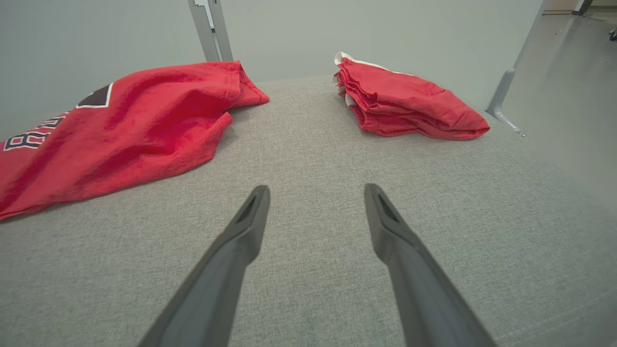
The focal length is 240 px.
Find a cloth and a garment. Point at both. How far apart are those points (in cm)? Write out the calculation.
Cloth: pixel (399, 104), depth ≈ 26.3 cm
Garment: pixel (140, 131), depth ≈ 24.1 cm
Difference across the image ≈ 27.6 cm
Depth difference = 26.3 − 24.1 = 2.2 cm
Total distance = √(difference across the image² + depth difference²) = √(27.6² + 2.2²) = 27.7 cm
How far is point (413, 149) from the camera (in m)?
0.283
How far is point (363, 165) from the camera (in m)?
0.263
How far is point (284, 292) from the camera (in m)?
0.179
